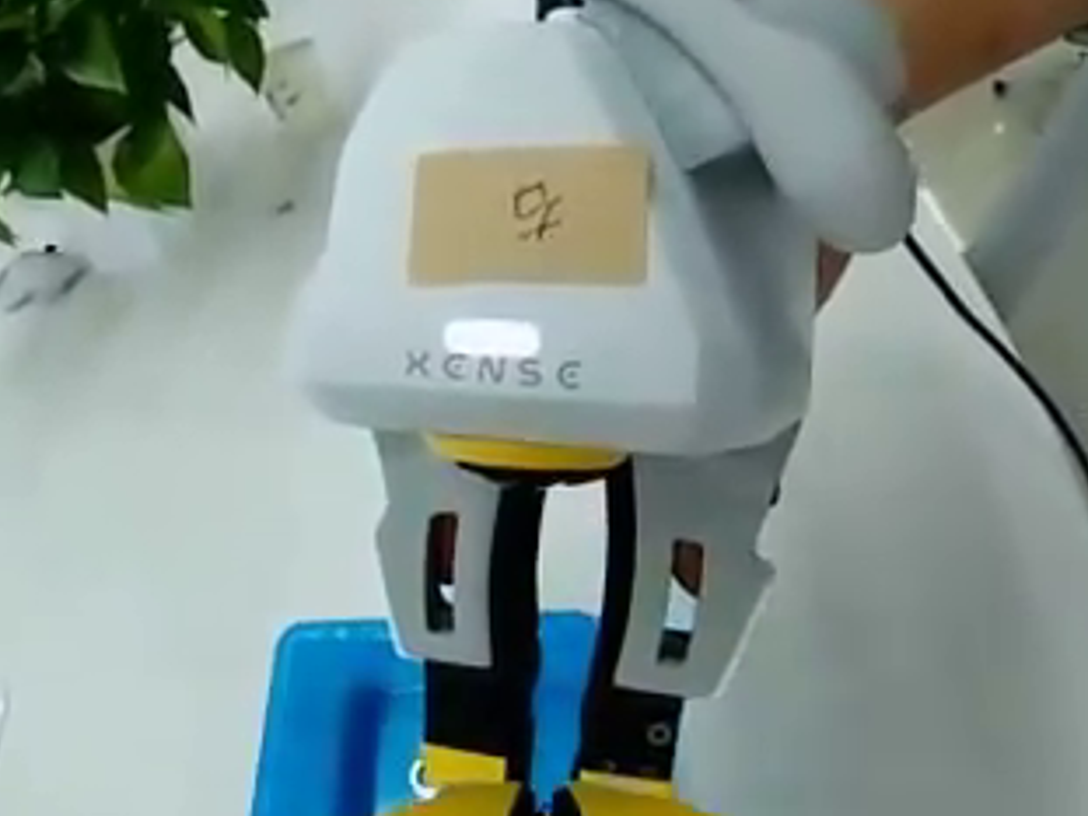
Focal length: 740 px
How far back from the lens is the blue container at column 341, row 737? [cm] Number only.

27.9

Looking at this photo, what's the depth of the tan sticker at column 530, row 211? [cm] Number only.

7.4

